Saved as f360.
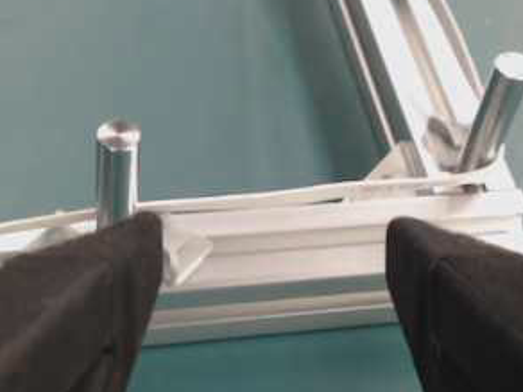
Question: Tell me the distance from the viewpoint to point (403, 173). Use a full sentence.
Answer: From where the picture was taken, point (403, 173) is about 15.7 inches away.

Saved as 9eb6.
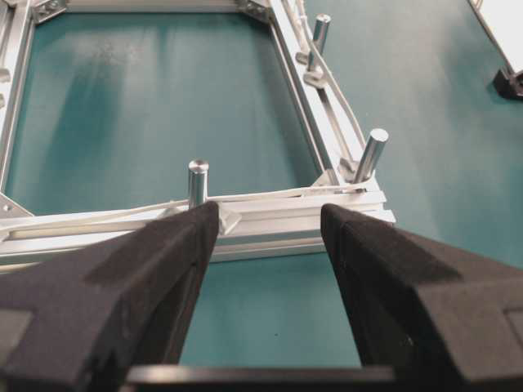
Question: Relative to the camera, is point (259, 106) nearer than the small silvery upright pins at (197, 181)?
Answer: No.

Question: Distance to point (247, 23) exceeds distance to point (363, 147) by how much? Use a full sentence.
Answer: Taking point (363, 147) as the reference, point (247, 23) is farther away by 6.1 inches.

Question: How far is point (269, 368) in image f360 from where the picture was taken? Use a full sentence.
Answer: The camera sees point (269, 368) in image f360 at a depth of 14.3 inches.

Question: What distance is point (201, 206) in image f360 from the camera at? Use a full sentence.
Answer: The camera sees point (201, 206) in image f360 at a depth of 14.0 inches.

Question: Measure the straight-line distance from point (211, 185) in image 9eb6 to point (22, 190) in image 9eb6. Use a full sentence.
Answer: Between point (211, 185) in image 9eb6 and point (22, 190) in image 9eb6, the distance is 5.6 inches.

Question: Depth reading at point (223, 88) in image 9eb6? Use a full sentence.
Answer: The camera is separated from point (223, 88) in image 9eb6 by 19.7 inches.

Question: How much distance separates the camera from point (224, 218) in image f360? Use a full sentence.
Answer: The camera is separated from point (224, 218) in image f360 by 14.2 inches.

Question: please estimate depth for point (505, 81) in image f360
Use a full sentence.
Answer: Point (505, 81) in image f360 has a depth from the camera of 13.6 inches.

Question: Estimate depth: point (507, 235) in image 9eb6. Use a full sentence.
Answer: Seen from the camera, point (507, 235) in image 9eb6 lies at a depth of 16.1 inches.

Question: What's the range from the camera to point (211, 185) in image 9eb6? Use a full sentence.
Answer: The camera sees point (211, 185) in image 9eb6 at a depth of 16.3 inches.

